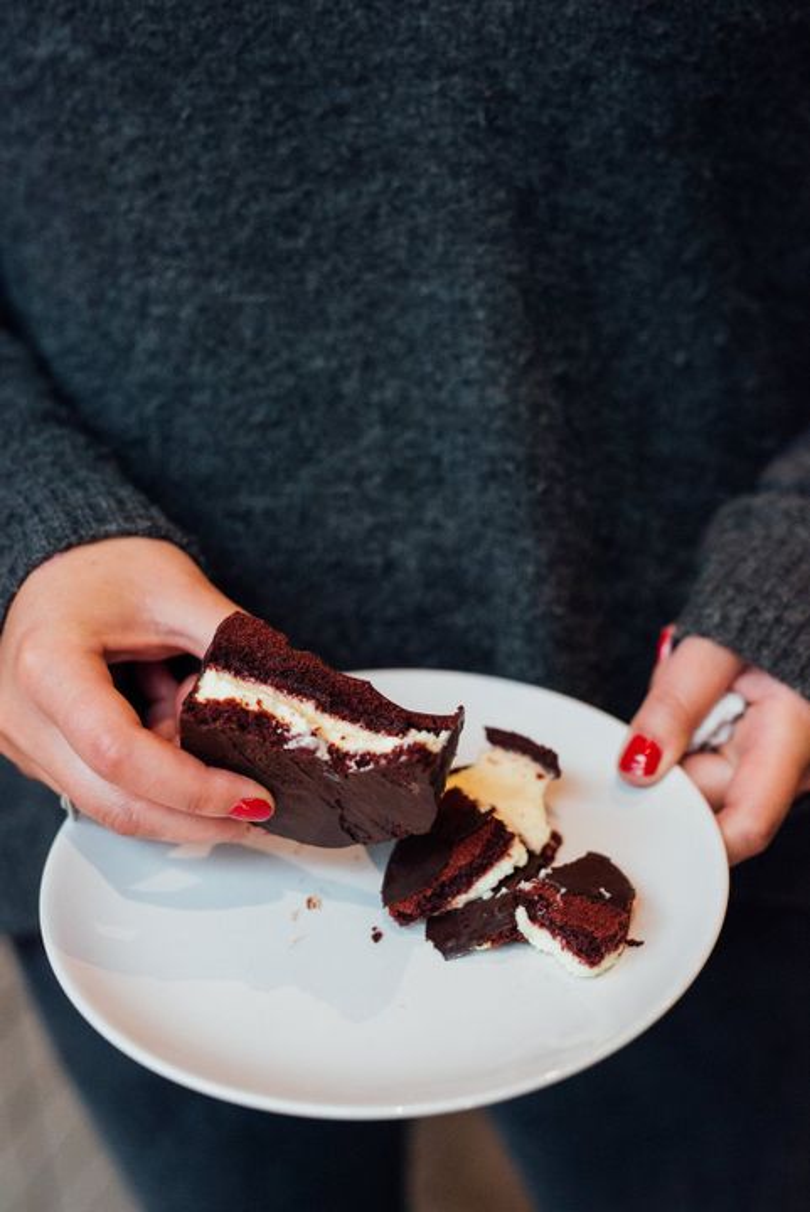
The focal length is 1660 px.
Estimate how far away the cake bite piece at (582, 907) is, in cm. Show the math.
Opposite edges: (588, 853), (588, 974)
Actual size ~ 3.6 cm
Size in the image = 974 - 853 = 121 px
Depth = focal length * actual size / size in the image = 1660 * 3.6 / 121 = 49.4 cm
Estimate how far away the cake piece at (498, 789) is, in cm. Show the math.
Opposite edges: (455, 769), (550, 840)
Actual size ~ 3.8 cm
Size in the image = sqrt((550 - 455)**2 + (840 - 769)**2) = 119 px
Depth = focal length * actual size / size in the image = 1660 * 3.8 / 119 = 53.0 cm
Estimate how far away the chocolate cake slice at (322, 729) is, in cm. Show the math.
Opposite edges: (183, 699), (437, 813)
Actual size ~ 8.2 cm
Size in the image = sqrt((437 - 183)**2 + (813 - 699)**2) = 278 px
Depth = focal length * actual size / size in the image = 1660 * 8.2 / 278 = 49.0 cm
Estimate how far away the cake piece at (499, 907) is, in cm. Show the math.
Opposite edges: (426, 939), (562, 844)
Actual size ~ 4.9 cm
Size in the image = sqrt((562 - 426)**2 + (939 - 844)**2) = 166 px
Depth = focal length * actual size / size in the image = 1660 * 4.9 / 166 = 49.0 cm
